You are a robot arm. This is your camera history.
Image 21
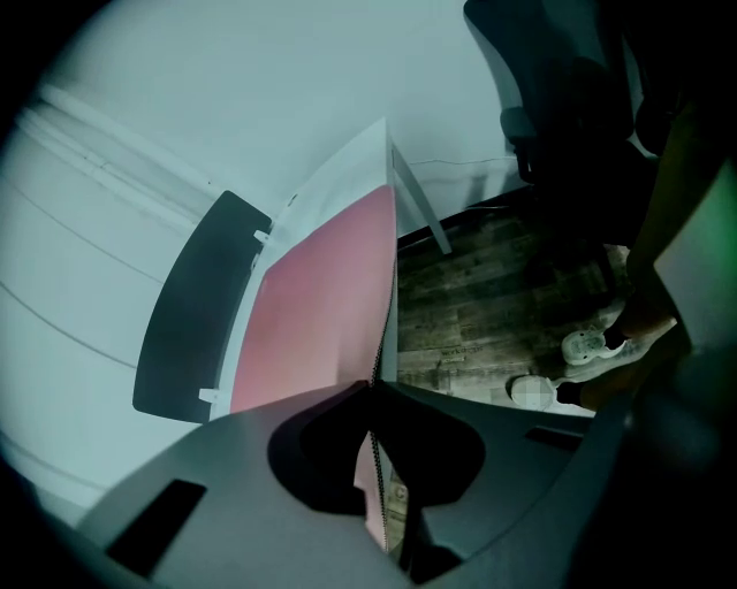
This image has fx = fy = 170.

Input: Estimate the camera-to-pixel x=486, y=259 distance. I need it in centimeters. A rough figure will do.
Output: 79 centimeters
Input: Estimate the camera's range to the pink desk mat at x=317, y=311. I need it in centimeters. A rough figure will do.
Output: 20 centimeters
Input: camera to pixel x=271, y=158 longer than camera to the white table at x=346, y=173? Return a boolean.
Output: true
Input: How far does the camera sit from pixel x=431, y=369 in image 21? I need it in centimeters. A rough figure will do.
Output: 77 centimeters
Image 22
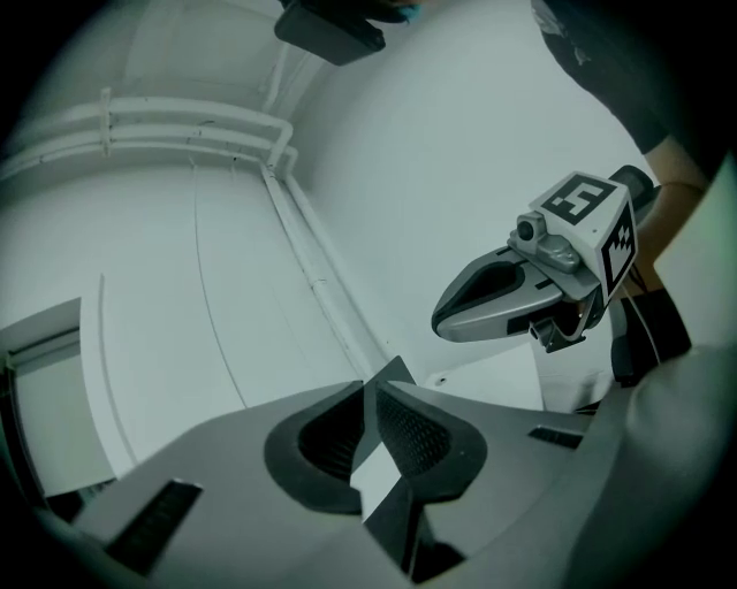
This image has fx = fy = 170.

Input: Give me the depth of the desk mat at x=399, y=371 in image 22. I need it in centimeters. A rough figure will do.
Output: 84 centimeters
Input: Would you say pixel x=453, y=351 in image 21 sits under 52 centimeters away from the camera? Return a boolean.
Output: false
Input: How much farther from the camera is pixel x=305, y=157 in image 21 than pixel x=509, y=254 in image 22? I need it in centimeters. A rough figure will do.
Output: 45 centimeters
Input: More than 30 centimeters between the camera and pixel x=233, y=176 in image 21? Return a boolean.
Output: true
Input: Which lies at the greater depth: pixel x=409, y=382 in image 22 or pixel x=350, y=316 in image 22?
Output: pixel x=350, y=316 in image 22
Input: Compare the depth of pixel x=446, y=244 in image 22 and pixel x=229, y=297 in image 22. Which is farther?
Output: pixel x=446, y=244 in image 22
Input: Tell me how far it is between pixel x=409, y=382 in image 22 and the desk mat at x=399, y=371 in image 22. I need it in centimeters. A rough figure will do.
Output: 9 centimeters
